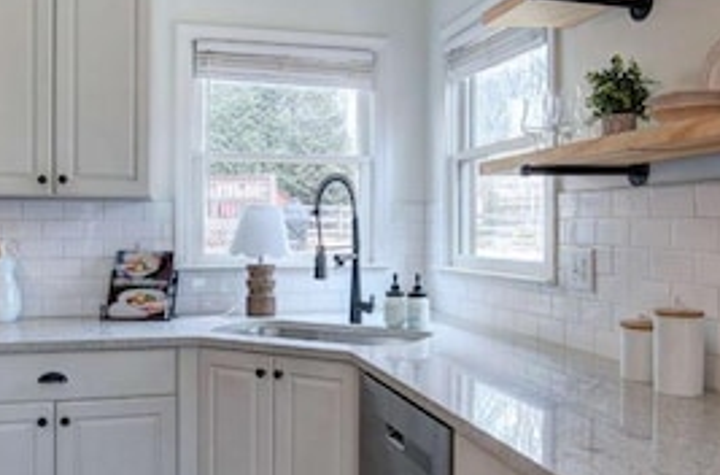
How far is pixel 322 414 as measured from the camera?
7.51 ft

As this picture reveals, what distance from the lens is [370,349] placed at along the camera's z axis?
89.7 inches

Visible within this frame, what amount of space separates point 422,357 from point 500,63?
122cm

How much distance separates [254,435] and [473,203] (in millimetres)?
1281

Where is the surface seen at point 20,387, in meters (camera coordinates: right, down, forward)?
(-1.10, 0.48, 2.40)

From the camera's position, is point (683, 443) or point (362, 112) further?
point (362, 112)

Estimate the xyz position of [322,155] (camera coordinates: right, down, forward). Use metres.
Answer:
(-0.17, -0.36, 3.30)

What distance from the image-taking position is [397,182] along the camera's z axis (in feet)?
11.0

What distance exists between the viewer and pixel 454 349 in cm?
233

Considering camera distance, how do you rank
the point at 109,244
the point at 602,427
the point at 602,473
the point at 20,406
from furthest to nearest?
1. the point at 109,244
2. the point at 20,406
3. the point at 602,427
4. the point at 602,473

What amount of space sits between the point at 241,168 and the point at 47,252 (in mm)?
857

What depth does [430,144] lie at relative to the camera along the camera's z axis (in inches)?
133

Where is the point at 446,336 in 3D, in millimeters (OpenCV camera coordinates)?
(302, 346, 2654)

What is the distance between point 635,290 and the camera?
1996mm

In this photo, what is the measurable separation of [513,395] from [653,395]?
0.30 meters

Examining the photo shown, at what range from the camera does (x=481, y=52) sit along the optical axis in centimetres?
288

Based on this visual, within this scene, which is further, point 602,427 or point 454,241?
point 454,241

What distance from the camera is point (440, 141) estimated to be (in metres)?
3.25

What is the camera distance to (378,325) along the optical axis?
2950 mm

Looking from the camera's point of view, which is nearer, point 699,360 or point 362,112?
point 699,360

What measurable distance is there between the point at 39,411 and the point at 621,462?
1900 millimetres

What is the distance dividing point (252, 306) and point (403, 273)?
738mm

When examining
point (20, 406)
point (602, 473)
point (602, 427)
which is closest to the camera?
point (602, 473)
